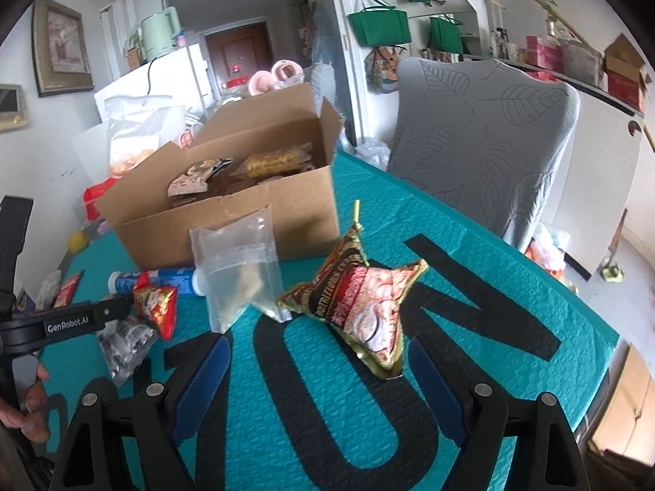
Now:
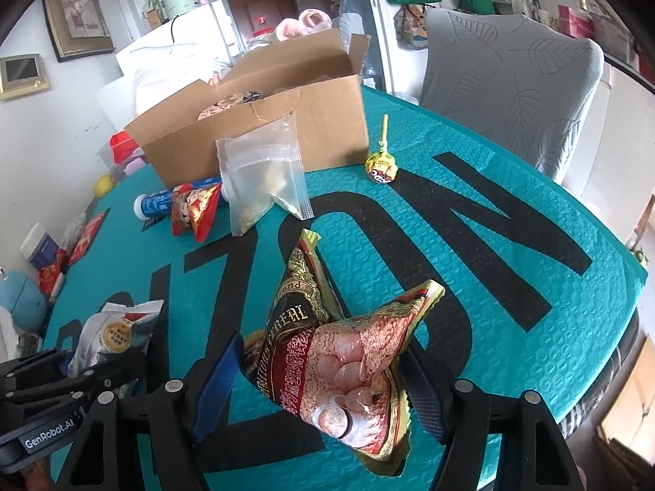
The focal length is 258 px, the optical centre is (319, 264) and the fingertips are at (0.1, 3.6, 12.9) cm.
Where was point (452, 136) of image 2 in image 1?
[424, 212]
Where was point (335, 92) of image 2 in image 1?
[306, 186]
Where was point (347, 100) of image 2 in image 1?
[318, 194]
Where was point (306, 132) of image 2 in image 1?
[279, 226]
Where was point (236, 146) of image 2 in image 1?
[211, 244]
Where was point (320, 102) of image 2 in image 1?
[291, 197]
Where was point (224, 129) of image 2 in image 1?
[195, 221]
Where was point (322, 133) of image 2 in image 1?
[294, 227]
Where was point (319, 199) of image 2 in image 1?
[293, 298]
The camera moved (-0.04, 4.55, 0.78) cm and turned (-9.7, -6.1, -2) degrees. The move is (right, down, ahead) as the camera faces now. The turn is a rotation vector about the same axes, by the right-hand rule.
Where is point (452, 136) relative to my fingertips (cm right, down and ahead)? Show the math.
Match in image 1: (424, 212)
Lens distortion: too large to triangulate
Depth by eye ≈ 23.2 cm
Right of the camera ≈ 14.7 cm
Down from the camera ≈ -14.1 cm
Offset = (right, down, depth) - fingertips = (14.7, -14.1, 23.2) - (0.1, 3.6, 12.9) = (14.6, -17.7, 10.3) cm
Between the fingers? no
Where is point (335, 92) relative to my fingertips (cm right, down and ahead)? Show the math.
Match in image 1: (306, 186)
Lens distortion: too large to triangulate
Depth by eye ≈ 17.3 cm
Right of the camera ≈ 1.3 cm
Down from the camera ≈ -13.8 cm
Offset = (right, down, depth) - fingertips = (1.3, -13.8, 17.3) - (0.1, 3.6, 12.9) = (1.2, -17.4, 4.4) cm
Between the fingers? no
